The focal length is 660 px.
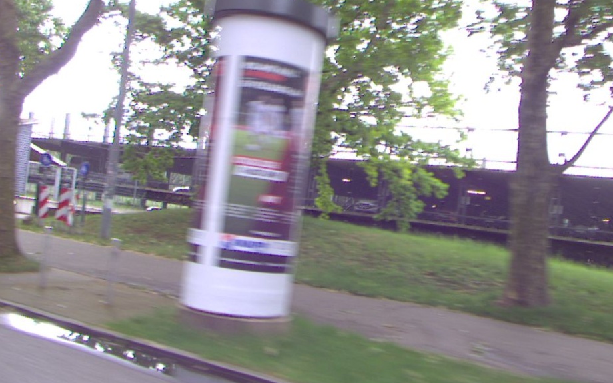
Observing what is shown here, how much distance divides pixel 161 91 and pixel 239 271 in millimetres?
23286

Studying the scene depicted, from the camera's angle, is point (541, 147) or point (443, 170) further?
point (443, 170)

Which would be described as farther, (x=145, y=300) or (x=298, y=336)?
(x=145, y=300)

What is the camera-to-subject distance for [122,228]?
22746 mm

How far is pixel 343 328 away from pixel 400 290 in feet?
16.3

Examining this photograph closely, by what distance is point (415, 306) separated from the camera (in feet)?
41.7

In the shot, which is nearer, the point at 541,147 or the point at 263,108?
the point at 263,108

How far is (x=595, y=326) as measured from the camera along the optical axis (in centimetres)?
1179

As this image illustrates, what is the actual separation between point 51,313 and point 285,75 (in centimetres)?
419

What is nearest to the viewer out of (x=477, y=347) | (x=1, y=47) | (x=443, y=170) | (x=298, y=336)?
(x=298, y=336)

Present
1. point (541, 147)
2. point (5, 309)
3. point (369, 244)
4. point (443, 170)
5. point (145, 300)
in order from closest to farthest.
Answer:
point (5, 309) < point (145, 300) < point (541, 147) < point (369, 244) < point (443, 170)

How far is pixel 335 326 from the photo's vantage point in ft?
29.9

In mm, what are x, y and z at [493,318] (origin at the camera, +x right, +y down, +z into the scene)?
(3572, 2320, 12220)

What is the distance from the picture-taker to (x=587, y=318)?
12.3m

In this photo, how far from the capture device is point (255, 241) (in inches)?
321

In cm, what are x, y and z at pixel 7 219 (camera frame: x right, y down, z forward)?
(-519, 47, 1175)

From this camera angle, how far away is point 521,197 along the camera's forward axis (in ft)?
43.5

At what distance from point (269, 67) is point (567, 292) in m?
10.4

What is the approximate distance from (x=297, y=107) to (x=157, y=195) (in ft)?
144

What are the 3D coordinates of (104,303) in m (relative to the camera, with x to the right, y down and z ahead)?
(-2.91, 1.57, 9.64)

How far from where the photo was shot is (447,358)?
8.12 meters

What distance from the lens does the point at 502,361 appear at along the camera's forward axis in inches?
343

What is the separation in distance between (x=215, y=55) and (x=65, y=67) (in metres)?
4.67
